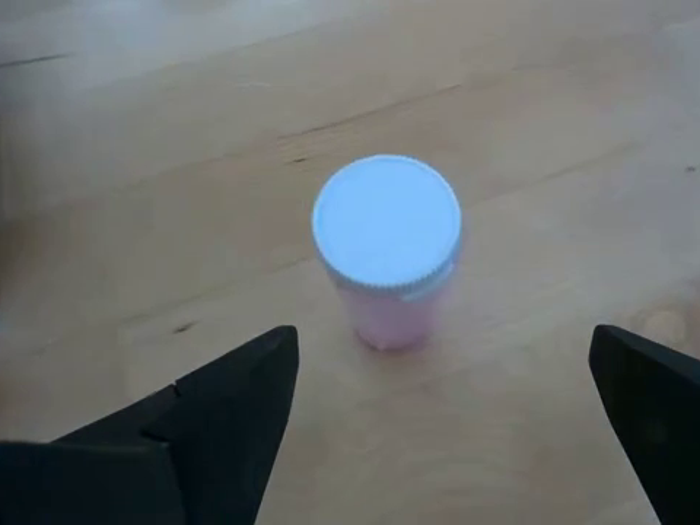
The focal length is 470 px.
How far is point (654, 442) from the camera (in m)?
0.077
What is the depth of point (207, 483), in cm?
6.6
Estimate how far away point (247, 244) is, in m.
0.149
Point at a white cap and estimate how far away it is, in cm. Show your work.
Pixel: (387, 209)
Edges: (312, 223), (460, 223)
Size in pixels = 460 - 312 = 148 px
Actual size: about 2.6 cm
Distance = focal length * actual size / size in pixels = 470 * 2.6 / 148 = 8.3 cm
